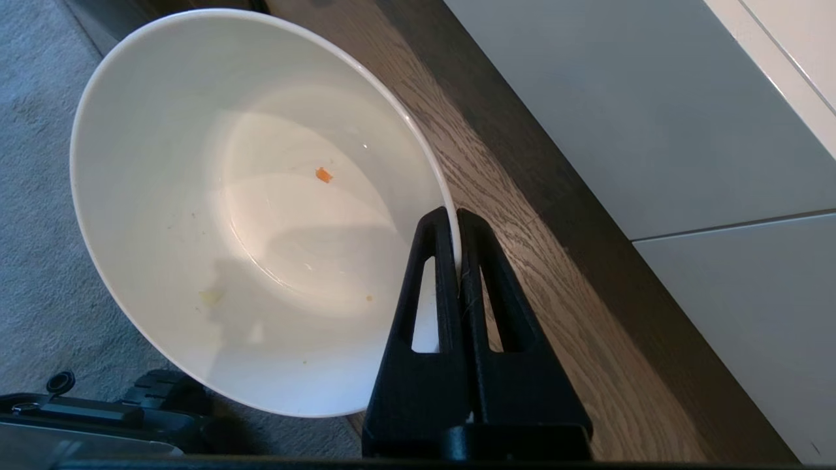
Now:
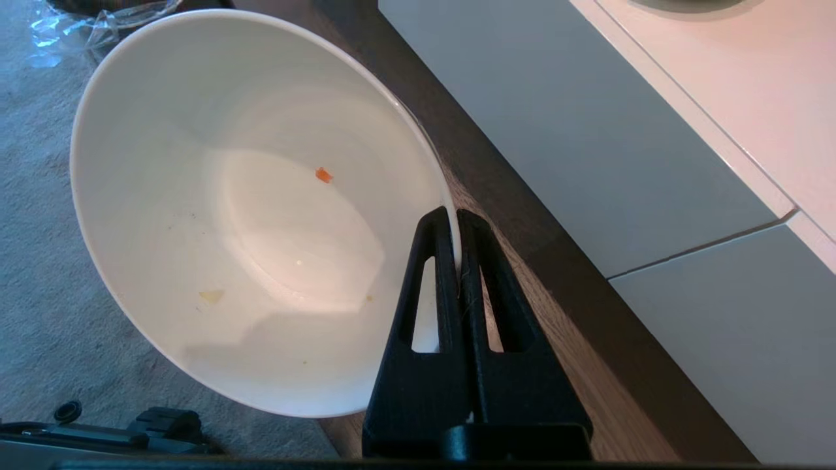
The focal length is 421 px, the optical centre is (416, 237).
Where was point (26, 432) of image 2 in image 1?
[16, 408]
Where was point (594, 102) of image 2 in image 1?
[639, 40]
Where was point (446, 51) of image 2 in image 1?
out of view
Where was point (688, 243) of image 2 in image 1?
[736, 213]
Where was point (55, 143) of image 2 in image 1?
[20, 85]
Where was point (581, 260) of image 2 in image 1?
[601, 215]
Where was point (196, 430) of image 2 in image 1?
[198, 392]
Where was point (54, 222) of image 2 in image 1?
[31, 175]
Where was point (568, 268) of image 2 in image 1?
[586, 224]
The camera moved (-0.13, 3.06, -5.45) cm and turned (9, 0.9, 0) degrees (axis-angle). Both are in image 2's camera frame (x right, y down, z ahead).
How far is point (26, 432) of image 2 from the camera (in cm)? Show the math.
In image 1: (16, 408)
Lens distortion: small
Corrected for the turn = (16, 408) rotated by (-9, -0.9, 0) degrees = (-31, 495)
Shift in y = 495 - 432 = 63 px
Pixels from centre = 495 - 237 = 258 px
Depth = (focal length · move down - pixels from centre · move ahead) / shift = (421 · 3.06 - 258 · (-5.45)) / 63 = (1288.26 - (-1406.1)) / 63 = 2694.36 / 63 = 42.8 cm
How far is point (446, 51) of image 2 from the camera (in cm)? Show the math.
In image 1: out of view, so can't triangulate
Estimated depth ≈ 60.8 cm
